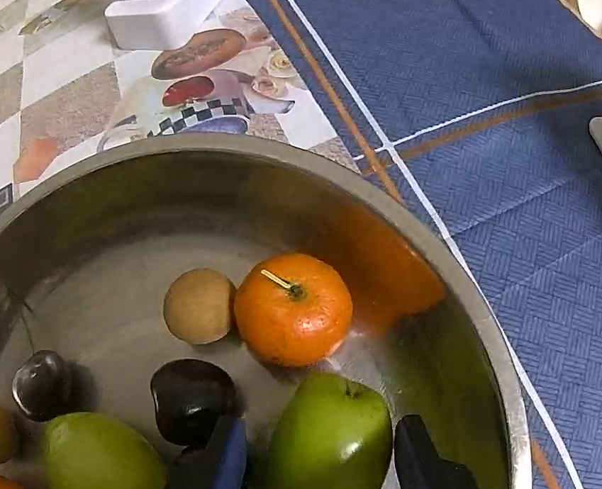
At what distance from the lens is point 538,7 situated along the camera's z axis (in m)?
0.231

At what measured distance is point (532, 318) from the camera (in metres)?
0.150

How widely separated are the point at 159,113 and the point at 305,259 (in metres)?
0.120

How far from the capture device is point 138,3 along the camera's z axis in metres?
0.206

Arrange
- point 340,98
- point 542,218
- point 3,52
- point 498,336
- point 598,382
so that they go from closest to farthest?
1. point 498,336
2. point 598,382
3. point 542,218
4. point 340,98
5. point 3,52

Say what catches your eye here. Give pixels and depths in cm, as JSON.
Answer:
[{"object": "green mango", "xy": [102, 478], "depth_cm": 10.3}, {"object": "green apple", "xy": [325, 460], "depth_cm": 9.5}, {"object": "steel bowl", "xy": [247, 155], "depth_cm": 15.0}, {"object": "blue cloth", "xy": [460, 42], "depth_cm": 21.3}]

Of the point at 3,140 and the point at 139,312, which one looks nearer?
the point at 139,312

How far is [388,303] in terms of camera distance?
0.470ft

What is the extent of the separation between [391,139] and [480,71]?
0.073m

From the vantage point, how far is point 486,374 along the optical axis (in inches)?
4.47

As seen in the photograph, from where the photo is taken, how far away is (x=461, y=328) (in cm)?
12.2

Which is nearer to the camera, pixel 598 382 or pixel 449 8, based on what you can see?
pixel 598 382

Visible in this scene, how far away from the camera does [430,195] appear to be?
174 millimetres

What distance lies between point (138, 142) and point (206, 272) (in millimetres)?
59

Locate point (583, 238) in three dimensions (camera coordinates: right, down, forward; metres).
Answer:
(0.123, -0.007, 0.162)

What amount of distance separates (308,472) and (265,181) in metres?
0.097

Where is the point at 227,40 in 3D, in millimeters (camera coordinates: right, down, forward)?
(-41, -116, 224)

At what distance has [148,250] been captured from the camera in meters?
0.168
